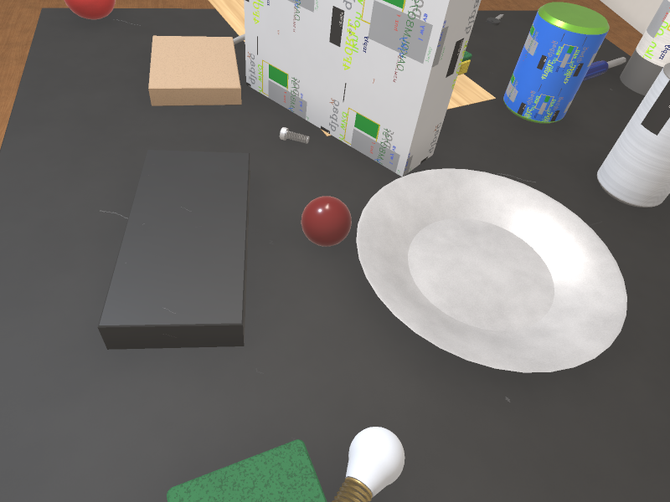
From this vantage point, how far off is the spot at (291, 55)? Round it.
Around 48 centimetres
Which one is closer to the lens, the ball near (326, 221) or the bulb near (371, 464), in this image?
The bulb
Need to know the nearer one: the plate near (492, 270) or the can near (554, 61).
The plate
Distance of the spot at (371, 233) from the lens? Round it.
Around 38 centimetres
How far is the ball near (326, 221) from the spot at (291, 55)? Round it.
Around 21 centimetres
